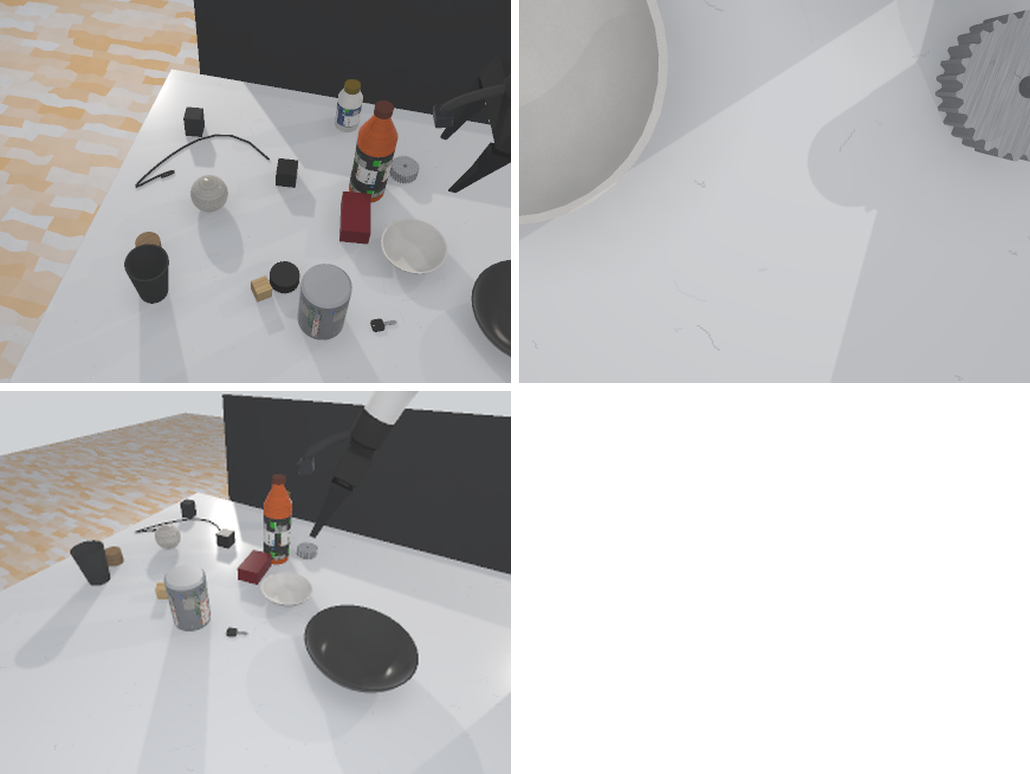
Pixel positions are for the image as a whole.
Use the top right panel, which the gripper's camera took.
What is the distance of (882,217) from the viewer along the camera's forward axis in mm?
253

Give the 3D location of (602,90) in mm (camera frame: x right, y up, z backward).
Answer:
(-62, 36, -231)

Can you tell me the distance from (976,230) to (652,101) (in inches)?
5.30

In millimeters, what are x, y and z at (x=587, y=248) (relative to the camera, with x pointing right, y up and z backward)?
(-71, -22, -245)

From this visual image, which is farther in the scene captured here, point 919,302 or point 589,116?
point 919,302

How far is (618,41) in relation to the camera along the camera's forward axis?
0.226m

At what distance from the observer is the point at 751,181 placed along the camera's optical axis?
24.6 centimetres

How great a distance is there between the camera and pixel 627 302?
0.819ft

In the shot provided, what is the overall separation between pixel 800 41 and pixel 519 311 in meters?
0.148

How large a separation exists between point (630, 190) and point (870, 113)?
0.095m

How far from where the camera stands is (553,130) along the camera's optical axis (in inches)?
9.16

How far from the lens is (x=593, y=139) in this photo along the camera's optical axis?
0.755 feet

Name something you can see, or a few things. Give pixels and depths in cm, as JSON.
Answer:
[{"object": "gear", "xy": [997, 75], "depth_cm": 22.7}]

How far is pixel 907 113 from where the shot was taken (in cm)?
24.8

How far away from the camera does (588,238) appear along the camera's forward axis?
0.244 m

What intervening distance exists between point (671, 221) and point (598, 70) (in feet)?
0.202

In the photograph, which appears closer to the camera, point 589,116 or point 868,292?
point 589,116
